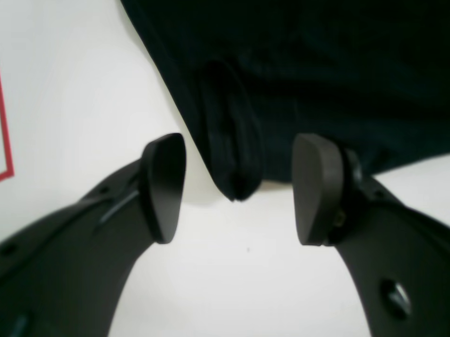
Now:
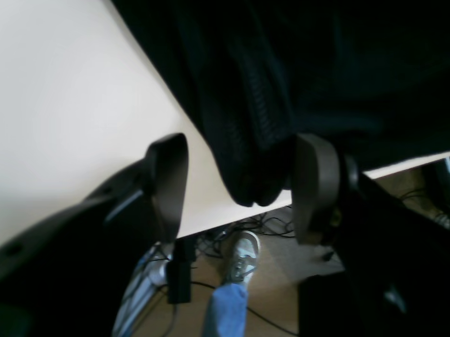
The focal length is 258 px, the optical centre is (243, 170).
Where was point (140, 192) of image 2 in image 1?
on the gripper
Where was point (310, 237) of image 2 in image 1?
on the gripper
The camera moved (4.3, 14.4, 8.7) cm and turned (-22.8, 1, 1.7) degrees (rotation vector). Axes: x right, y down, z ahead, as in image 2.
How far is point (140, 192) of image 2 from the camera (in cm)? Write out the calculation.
Match in image 1: it moves with the camera, so can't triangulate
Depth: about 8.1 cm
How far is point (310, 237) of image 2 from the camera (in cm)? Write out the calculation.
Match in image 1: it moves with the camera, so can't triangulate
Depth: about 8.8 cm
